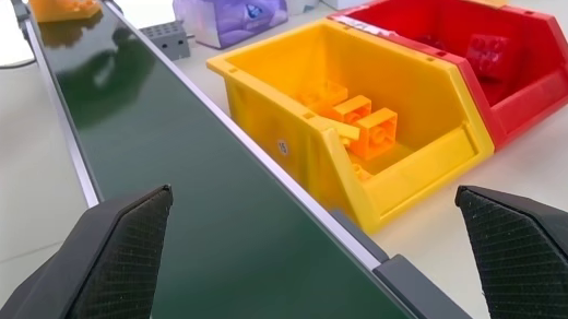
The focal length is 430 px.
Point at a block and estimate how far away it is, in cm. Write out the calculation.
Location: (61, 7)
Endpoints: (31, 9), (96, 2)
Span in the image = √((96 - 31)² + (9 - 2)²) = 65 px
True span ≈ 7.1 cm
Distance from the camera = focal length · true span / span in the image = 430 · 7.1 / 65 = 47.0 cm
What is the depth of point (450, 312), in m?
0.14
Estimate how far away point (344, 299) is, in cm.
15.3
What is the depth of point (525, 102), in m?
0.31
